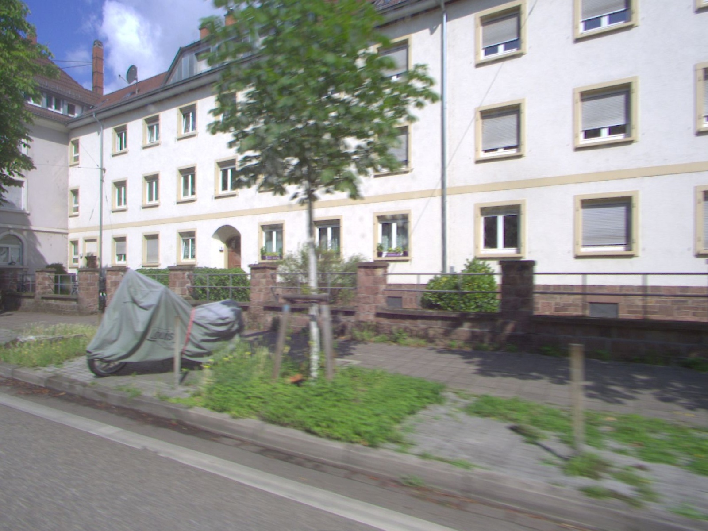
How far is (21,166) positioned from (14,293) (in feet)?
17.6

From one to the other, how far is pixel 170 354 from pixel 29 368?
2.45 m

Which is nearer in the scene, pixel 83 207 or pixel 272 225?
pixel 272 225

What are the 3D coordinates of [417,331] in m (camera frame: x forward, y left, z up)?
(8.66, -1.24, -1.25)

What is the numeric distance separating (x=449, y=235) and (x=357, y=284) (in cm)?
495

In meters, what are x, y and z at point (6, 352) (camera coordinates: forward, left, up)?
(7.14, 6.03, -1.44)

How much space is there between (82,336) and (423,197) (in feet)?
35.8

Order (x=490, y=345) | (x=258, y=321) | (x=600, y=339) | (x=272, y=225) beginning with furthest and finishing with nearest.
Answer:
(x=272, y=225), (x=258, y=321), (x=490, y=345), (x=600, y=339)

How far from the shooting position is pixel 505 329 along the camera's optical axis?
7.96 metres

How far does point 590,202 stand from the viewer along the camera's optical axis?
1288 cm

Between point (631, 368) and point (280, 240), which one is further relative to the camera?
point (280, 240)

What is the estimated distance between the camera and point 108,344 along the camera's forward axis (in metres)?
5.97

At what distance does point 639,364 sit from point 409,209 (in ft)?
30.5

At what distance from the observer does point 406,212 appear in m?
15.3

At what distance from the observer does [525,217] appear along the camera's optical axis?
13.5 meters

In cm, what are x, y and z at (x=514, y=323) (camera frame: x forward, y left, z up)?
(788, -283, -100)

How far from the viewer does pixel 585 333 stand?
7.37m

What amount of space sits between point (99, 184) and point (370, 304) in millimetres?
21916

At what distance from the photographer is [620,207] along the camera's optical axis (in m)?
12.5

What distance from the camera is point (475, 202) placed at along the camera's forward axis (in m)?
14.2

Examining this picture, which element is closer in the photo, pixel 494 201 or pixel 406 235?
pixel 494 201

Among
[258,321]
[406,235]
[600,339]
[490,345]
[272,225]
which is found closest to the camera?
[600,339]

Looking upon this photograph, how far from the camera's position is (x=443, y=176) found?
1477cm
